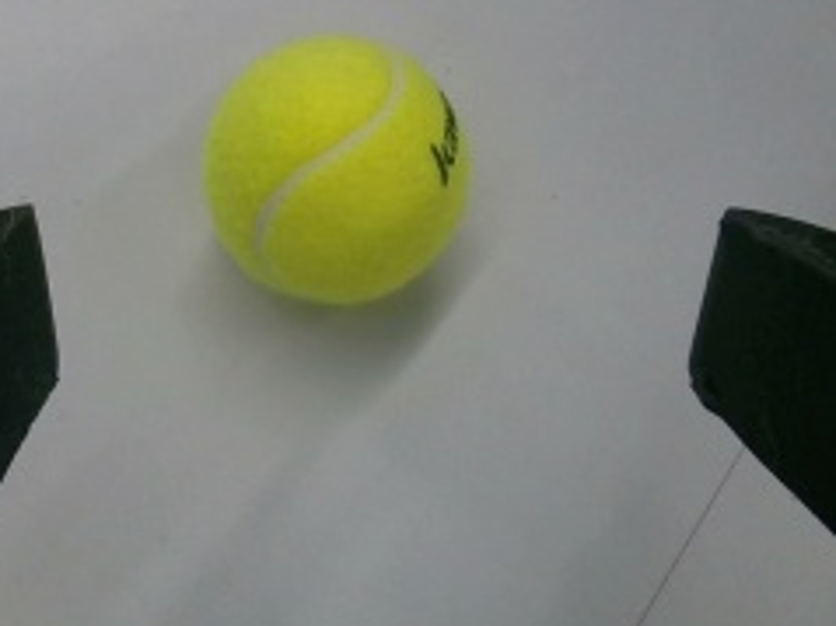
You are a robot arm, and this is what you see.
Measured across, the tennis ball comes to 60 mm.
